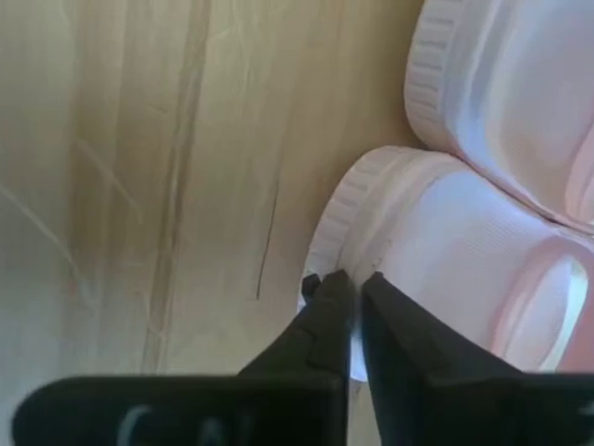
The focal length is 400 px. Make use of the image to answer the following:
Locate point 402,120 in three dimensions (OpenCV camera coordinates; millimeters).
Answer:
(34, -33, 125)

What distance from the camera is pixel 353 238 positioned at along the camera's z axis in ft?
0.347

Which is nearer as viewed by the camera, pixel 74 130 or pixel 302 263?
pixel 74 130

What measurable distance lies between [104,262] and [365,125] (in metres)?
0.077

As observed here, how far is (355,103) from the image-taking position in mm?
112

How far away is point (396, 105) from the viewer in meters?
0.121

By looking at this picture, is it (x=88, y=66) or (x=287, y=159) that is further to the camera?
(x=287, y=159)

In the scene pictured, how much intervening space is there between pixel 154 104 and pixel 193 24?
1.8 centimetres

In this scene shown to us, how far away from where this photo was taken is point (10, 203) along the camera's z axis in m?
0.072

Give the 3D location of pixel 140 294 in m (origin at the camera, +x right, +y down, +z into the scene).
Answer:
(-0.035, 0.016, 0.093)

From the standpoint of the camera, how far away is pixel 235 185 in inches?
3.84

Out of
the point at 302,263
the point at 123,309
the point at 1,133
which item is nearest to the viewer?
the point at 1,133

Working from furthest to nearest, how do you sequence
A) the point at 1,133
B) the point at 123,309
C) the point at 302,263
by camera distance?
the point at 302,263, the point at 123,309, the point at 1,133

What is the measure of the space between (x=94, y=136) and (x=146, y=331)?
46mm

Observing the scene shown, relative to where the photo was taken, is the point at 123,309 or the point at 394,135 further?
the point at 394,135

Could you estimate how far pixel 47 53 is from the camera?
0.223 ft

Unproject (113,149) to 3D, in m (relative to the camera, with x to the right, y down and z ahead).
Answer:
(-0.035, -0.014, 0.079)

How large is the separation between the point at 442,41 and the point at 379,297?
7.3 cm

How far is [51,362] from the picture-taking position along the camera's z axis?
0.086 meters

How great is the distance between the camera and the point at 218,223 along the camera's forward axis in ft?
0.323

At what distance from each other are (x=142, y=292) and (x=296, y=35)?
69mm

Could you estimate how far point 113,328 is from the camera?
0.091m
